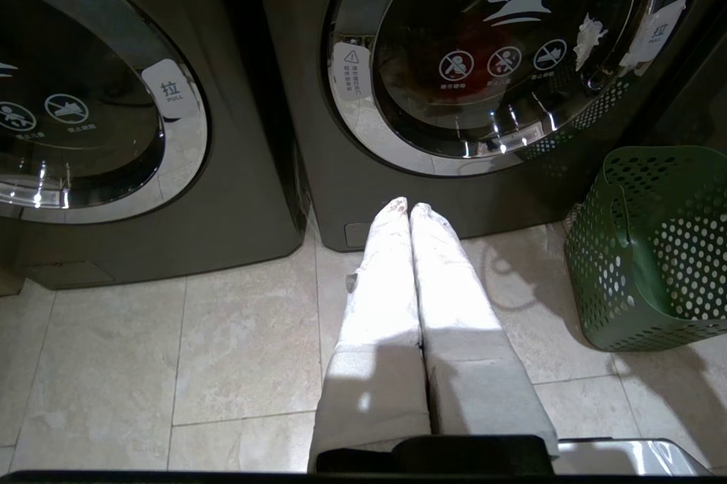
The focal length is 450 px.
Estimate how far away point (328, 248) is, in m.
1.158
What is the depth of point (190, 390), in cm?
100.0
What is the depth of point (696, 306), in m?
0.929
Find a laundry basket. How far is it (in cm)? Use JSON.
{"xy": [678, 249], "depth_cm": 99.6}
